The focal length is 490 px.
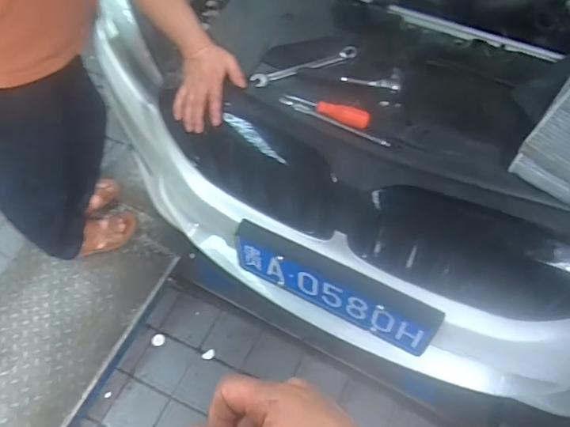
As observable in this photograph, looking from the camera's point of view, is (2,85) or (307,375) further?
(307,375)

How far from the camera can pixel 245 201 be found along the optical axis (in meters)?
1.038

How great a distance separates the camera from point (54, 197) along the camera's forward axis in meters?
1.282

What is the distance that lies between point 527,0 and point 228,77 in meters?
0.676

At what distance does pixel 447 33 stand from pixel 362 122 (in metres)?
0.312

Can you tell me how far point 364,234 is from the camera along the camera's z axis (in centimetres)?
93.6

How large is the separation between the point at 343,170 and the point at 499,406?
0.818 meters

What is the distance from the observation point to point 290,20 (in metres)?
1.004

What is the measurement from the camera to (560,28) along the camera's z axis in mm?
1107

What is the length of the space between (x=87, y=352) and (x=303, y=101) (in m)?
1.034

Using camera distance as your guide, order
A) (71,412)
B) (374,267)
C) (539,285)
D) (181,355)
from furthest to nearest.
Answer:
(181,355), (71,412), (374,267), (539,285)

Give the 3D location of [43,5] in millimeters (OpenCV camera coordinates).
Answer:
(-418, -362, 854)

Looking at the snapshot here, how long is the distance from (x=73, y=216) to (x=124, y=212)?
23.2 cm

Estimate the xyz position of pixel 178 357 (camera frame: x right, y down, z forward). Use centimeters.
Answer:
(-33.4, 45.4, 154.5)

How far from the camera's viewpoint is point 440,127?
842mm

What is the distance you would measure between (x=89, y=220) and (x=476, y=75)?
1247mm

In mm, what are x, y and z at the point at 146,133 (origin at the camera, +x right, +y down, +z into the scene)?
(-340, -197, 1210)

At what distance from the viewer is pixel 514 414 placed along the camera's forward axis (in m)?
1.240

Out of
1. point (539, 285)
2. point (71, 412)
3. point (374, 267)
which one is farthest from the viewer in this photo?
point (71, 412)

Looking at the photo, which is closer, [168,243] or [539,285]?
[539,285]

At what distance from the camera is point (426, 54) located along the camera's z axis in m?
0.928

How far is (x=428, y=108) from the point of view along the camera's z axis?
85.8cm

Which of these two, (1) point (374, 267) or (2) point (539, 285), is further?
(1) point (374, 267)
